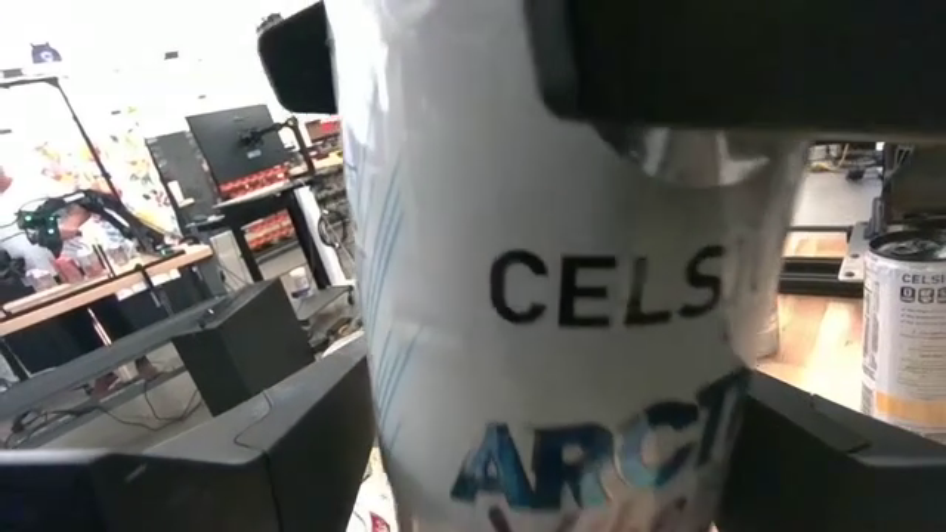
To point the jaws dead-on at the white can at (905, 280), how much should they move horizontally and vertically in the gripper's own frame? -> right by 26.6cm, down by 5.5cm
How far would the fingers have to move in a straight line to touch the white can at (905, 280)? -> roughly 33.2cm
